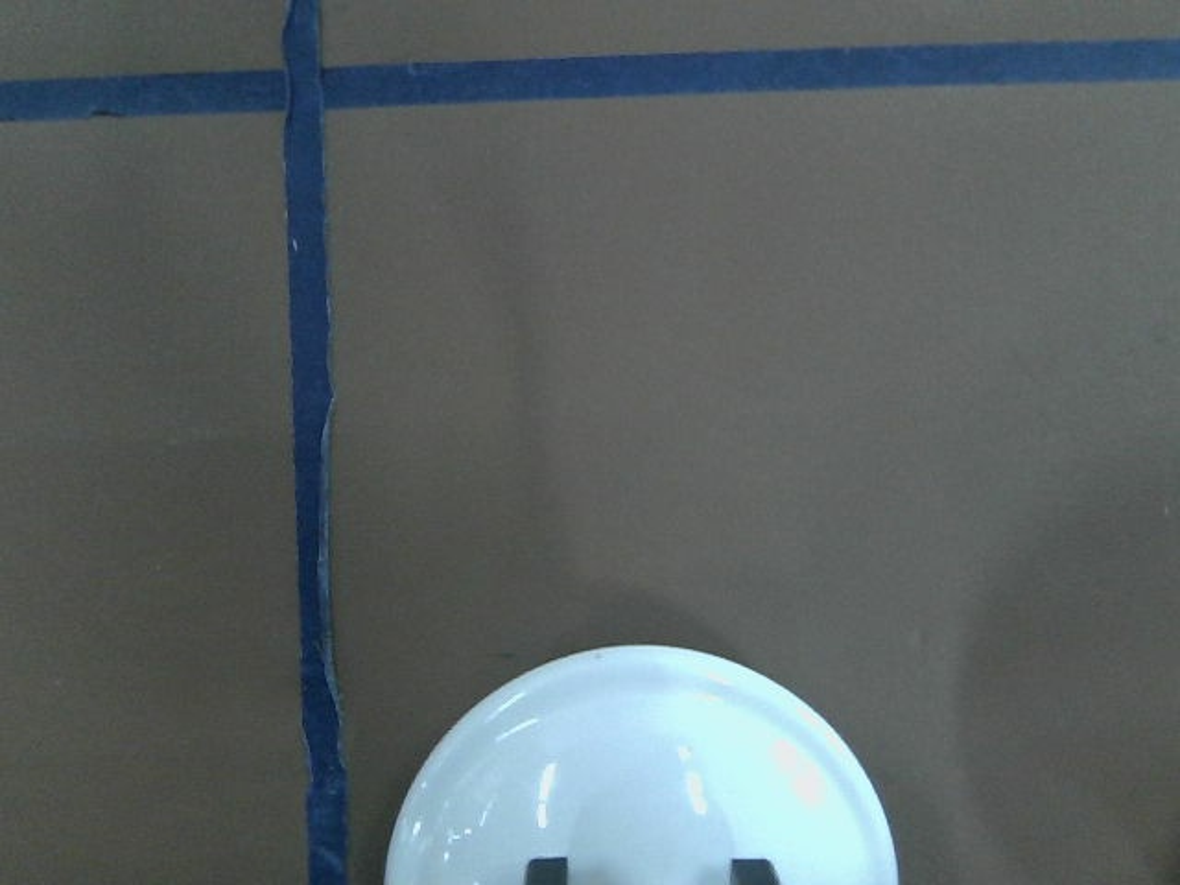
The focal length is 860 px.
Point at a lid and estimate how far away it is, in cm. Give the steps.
Pixel: (646, 773)
Endpoints: (424, 765), (860, 765)
Size in the image = 860 - 424 = 436 px
Real size ~ 9.4 cm
Distance from the camera = focal length * real size / size in the image = 860 * 9.4 / 436 = 18.5 cm
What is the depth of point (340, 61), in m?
0.20
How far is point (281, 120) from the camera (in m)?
0.20
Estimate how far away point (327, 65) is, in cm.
19.9
